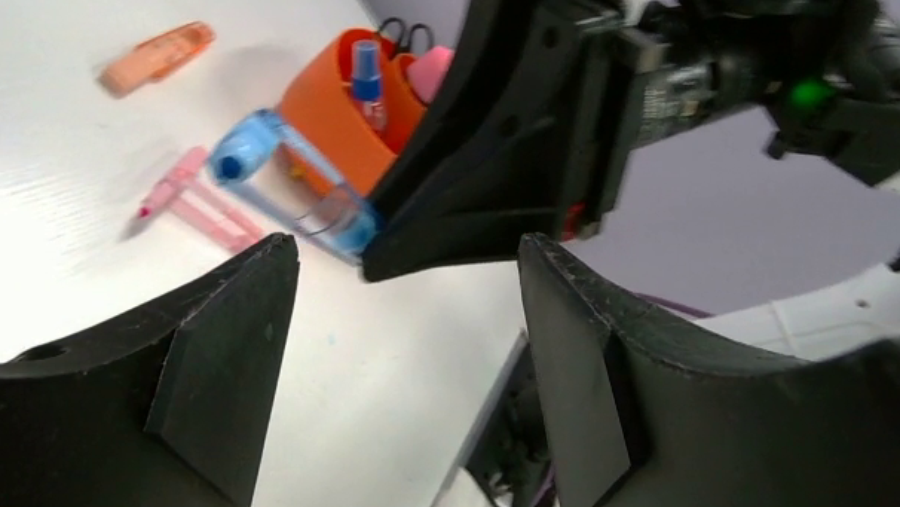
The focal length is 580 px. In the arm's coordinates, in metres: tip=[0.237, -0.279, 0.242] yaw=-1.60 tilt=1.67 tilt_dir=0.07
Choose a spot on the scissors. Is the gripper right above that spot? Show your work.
Scissors: at (400, 42)
Where the gripper would land: (52, 480)
Error right in the picture ≈ 0.096 m
Error up in the picture ≈ 0.367 m
Picture right, in the arm's axes = (cos(yaw), sin(yaw)) = (cos(-1.60), sin(-1.60)) = (-0.029, -1.000)
Picture up, in the arm's axes = (-sin(yaw), cos(yaw)) = (1.000, -0.029)
Move = error right × picture right + error up × picture up = 0.096 × (-0.029, -1.000) + 0.367 × (1.000, -0.029) = (0.364, -0.107) m
New position = tip + move = (0.237, -0.279) + (0.364, -0.107) = (0.601, -0.386) m
Length of the move = √(0.364² + (-0.107)²) = 0.379 m
Lined up (within 0.02 m)? 0.379 ≥ 0.02, so no
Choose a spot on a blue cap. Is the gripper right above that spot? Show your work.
Blue cap: at (367, 76)
Where the gripper would land: (52, 480)
Error right in the picture ≈ 0.057 m
Error up in the picture ≈ 0.258 m
Picture right, in the arm's axes = (cos(yaw), sin(yaw)) = (cos(-1.60), sin(-1.60)) = (-0.029, -1.000)
Picture up, in the arm's axes = (-sin(yaw), cos(yaw)) = (1.000, -0.029)
Move = error right × picture right + error up × picture up = 0.057 × (-0.029, -1.000) + 0.258 × (1.000, -0.029) = (0.256, -0.064) m
New position = tip + move = (0.237, -0.279) + (0.256, -0.064) = (0.493, -0.343) m
Length of the move = √(0.256² + (-0.064)²) = 0.264 m
Lined up (within 0.02 m)? 0.264 ≥ 0.02, so no
